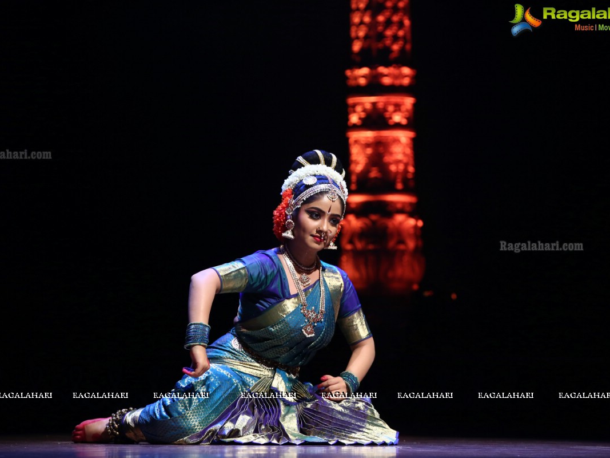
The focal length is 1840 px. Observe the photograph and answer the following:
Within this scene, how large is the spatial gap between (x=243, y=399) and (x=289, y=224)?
729 mm

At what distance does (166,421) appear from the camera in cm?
621

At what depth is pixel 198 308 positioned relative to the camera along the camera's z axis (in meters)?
6.25

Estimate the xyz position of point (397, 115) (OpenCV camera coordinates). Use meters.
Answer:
(0.48, -0.59, 9.60)

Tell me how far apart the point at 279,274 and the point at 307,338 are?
266 mm

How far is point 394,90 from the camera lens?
31.3 feet

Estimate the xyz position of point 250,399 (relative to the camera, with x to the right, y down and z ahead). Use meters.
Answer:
(-0.19, 0.60, 6.46)

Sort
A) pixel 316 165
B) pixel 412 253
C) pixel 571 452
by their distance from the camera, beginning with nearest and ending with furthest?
pixel 571 452 < pixel 316 165 < pixel 412 253

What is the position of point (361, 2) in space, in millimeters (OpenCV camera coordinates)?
(290, -1172, 9524)

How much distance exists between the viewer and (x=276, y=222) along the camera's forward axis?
696 centimetres

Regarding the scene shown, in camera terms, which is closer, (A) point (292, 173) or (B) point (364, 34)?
(A) point (292, 173)

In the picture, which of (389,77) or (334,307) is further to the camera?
(389,77)

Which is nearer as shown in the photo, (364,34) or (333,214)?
(333,214)

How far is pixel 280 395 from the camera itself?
6562 millimetres

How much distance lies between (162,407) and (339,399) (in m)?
0.68

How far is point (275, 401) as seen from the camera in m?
6.51

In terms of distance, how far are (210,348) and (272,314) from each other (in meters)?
0.31

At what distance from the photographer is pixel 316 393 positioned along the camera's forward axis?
6.76 meters

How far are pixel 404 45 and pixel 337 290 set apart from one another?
286 centimetres

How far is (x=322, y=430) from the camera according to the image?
6422mm

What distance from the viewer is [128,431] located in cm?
643

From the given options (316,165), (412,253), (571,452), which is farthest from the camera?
(412,253)

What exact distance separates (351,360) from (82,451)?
1.56 metres
